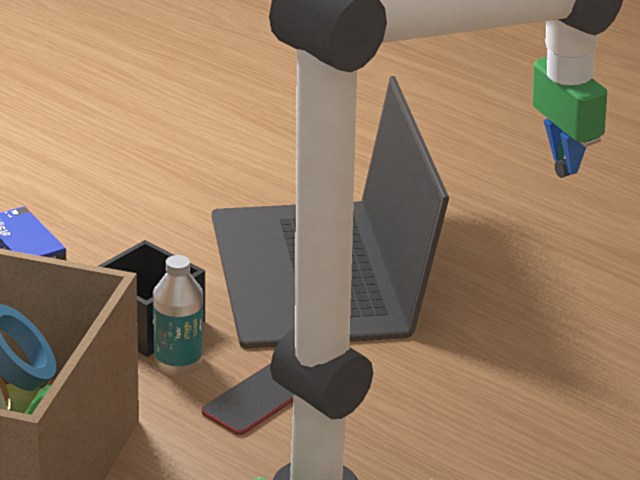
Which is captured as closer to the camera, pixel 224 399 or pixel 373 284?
pixel 224 399

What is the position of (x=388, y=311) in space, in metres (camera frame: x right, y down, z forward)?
(0.094, 0.098, 2.379)

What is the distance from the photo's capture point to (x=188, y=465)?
6.896 ft

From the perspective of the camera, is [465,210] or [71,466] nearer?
[71,466]

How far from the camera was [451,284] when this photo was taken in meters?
2.46

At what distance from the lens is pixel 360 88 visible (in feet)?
9.75

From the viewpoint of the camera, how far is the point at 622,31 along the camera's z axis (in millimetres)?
3210

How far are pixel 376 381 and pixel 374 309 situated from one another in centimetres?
14.9

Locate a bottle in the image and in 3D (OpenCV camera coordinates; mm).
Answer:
[178, 320], at (-180, 102, 2208)

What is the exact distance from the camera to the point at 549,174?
9.002 feet

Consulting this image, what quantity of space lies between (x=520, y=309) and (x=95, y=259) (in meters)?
0.61

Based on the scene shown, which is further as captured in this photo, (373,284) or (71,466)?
(373,284)

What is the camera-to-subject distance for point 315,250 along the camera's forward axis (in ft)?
5.97

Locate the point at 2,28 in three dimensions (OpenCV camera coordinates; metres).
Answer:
(-0.570, -0.380, 3.115)

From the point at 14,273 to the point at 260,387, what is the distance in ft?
1.16

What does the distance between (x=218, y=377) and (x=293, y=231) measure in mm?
360

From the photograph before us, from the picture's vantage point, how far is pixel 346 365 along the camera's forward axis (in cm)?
189.6

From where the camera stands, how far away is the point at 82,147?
275.7cm
